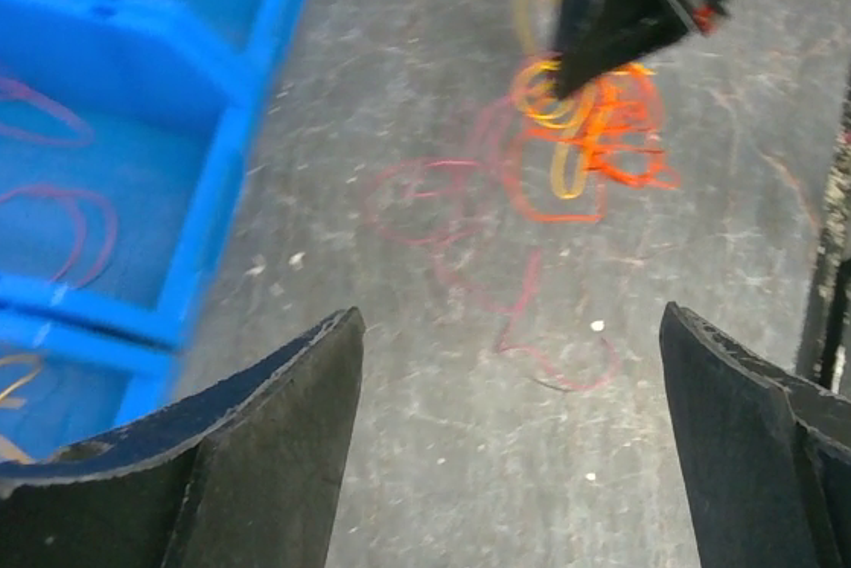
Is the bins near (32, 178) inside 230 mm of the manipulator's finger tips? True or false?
false

